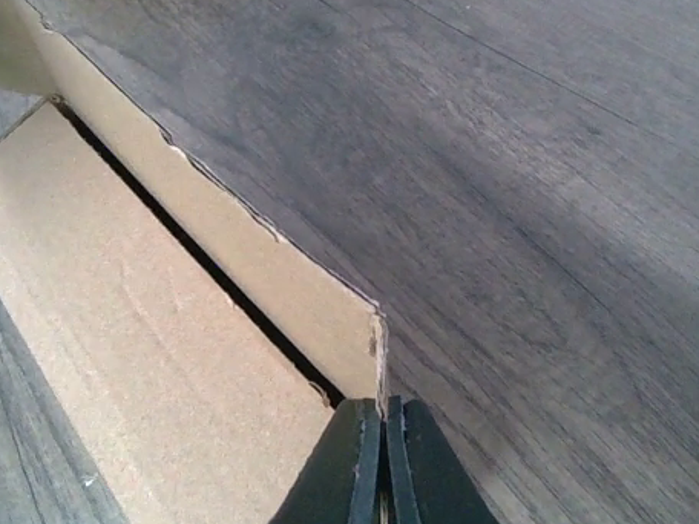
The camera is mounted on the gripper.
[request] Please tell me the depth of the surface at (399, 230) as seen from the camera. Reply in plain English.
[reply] From the viewpoint of this photo, the surface at (399, 230) is 271 mm away.
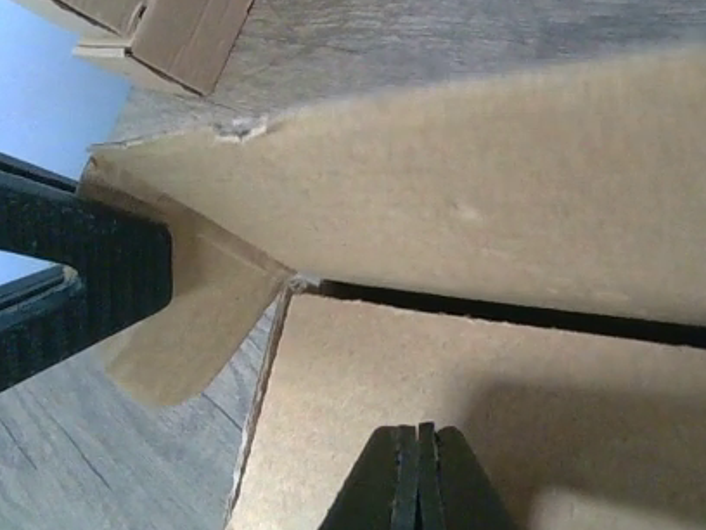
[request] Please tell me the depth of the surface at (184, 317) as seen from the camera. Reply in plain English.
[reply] From the viewpoint of this photo, the surface at (184, 317) is 131 mm away.
